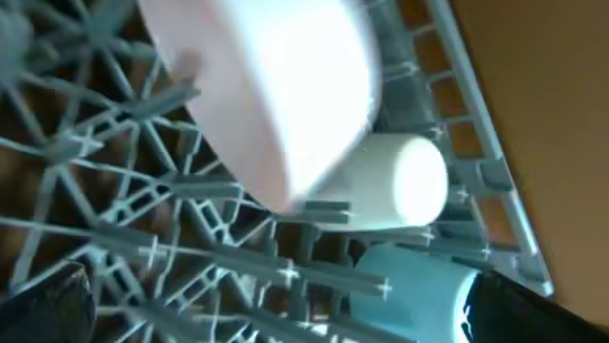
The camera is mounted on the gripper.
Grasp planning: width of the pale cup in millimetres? About 78 millimetres across.
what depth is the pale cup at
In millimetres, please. The pale cup sits about 252 millimetres away.
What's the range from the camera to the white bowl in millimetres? Depth: 131 millimetres.
